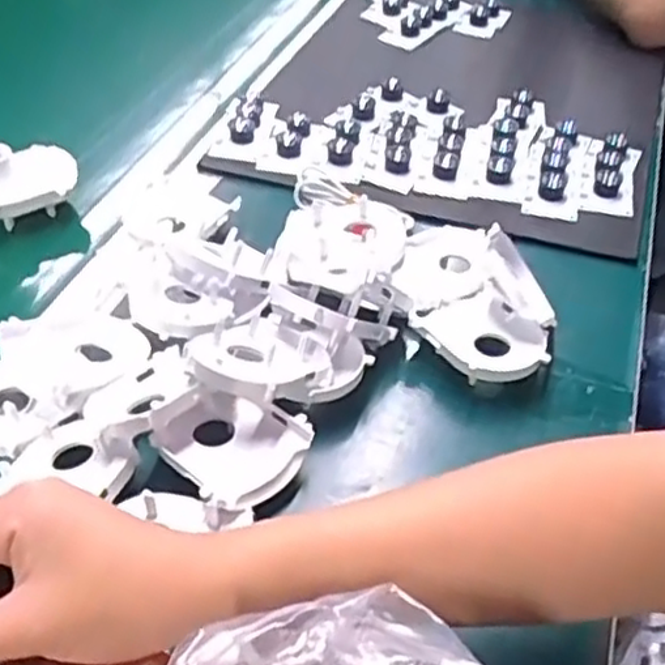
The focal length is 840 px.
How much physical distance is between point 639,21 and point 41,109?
88.8cm

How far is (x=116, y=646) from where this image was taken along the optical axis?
0.297 meters

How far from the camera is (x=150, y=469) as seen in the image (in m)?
0.459

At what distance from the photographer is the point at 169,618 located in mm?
300

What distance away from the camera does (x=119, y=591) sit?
29.6cm

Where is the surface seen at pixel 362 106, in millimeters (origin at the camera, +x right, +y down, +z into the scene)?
(27, -197, 750)

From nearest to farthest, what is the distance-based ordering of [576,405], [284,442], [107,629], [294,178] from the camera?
[107,629] < [284,442] < [576,405] < [294,178]

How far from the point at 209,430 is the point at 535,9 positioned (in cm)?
75.3

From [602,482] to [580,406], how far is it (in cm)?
18.5

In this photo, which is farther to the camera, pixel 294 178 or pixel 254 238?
pixel 294 178

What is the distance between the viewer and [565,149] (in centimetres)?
71.4

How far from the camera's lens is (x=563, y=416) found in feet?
1.670

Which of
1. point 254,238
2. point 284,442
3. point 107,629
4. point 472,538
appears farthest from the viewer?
point 254,238

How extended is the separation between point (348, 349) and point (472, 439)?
0.305 feet

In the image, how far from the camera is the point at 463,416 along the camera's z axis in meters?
0.511

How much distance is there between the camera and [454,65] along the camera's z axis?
934 millimetres

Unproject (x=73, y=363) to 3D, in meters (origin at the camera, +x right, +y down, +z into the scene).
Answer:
(-0.154, 0.019, 0.502)

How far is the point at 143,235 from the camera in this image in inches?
23.28

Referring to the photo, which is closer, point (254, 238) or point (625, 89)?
point (254, 238)

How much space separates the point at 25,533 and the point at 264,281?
0.311 m

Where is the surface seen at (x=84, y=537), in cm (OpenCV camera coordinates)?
(-8.9, 7.4, 29.7)

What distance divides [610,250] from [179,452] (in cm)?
37.3

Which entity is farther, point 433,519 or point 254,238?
point 254,238
